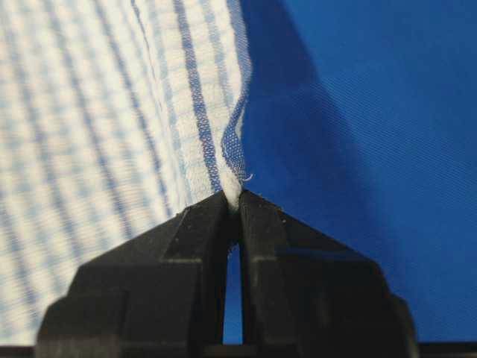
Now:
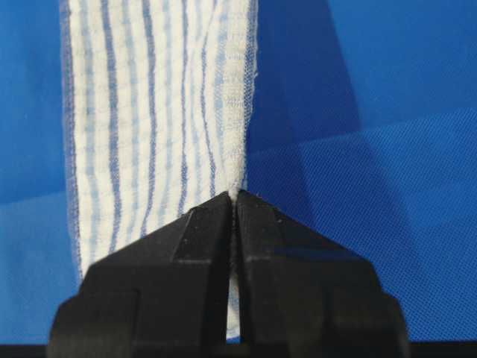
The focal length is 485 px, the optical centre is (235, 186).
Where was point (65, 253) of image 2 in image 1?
out of view
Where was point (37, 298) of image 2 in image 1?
out of view
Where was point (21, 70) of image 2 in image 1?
out of view
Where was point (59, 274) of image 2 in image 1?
out of view
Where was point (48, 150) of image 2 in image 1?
out of view
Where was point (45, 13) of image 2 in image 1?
out of view
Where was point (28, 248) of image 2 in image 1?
out of view
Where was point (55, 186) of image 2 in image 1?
out of view
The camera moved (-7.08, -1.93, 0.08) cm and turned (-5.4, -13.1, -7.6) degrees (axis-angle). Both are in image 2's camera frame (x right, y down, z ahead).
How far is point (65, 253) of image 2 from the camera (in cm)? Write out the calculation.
Same point in image 1: out of view, so can't triangulate
Estimated depth ≈ 25.8 cm
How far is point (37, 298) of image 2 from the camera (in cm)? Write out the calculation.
Same point in image 1: out of view, so can't triangulate
Estimated depth ≈ 25.4 cm
